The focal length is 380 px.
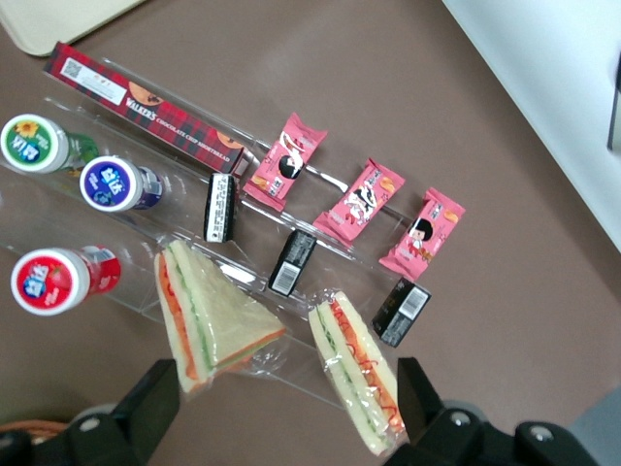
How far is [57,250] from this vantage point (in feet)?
1.02

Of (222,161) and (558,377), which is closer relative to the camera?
(222,161)

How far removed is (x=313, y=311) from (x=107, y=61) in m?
0.45

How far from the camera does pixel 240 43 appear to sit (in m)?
0.53

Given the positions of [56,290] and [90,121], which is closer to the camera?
[56,290]

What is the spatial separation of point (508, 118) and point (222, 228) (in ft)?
1.50

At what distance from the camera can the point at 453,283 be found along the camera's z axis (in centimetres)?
56.3

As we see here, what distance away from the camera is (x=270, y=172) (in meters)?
0.47

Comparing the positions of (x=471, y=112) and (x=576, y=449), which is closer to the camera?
(x=576, y=449)

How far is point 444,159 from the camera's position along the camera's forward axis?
0.56m

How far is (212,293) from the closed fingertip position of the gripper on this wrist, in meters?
0.20

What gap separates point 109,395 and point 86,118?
39.5 cm

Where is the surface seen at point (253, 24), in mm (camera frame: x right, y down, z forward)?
(-88, -300, 534)

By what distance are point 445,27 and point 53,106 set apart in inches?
22.58

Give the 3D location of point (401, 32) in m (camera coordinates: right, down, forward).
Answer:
(0.127, -0.296, 0.547)

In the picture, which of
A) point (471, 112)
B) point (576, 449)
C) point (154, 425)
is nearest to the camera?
point (576, 449)

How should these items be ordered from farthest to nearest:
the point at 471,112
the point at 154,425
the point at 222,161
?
the point at 471,112 > the point at 222,161 > the point at 154,425

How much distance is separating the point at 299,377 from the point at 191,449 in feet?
0.63

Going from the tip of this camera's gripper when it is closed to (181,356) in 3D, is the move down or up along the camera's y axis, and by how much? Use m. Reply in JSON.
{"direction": "down", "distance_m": 0.049}

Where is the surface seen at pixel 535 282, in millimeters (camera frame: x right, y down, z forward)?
(339, 76, 571)

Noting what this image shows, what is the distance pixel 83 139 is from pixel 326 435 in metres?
0.52

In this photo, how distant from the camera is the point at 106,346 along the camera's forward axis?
1.757 feet

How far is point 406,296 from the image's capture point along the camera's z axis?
16.31 inches

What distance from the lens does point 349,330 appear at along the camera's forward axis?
363 millimetres

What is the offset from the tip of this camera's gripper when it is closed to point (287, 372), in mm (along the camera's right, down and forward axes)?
(-30, 152, 398)

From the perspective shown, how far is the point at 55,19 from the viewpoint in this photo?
0.51 metres

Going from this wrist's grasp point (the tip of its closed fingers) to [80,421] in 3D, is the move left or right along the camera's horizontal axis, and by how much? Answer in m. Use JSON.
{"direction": "left", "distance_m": 0.051}
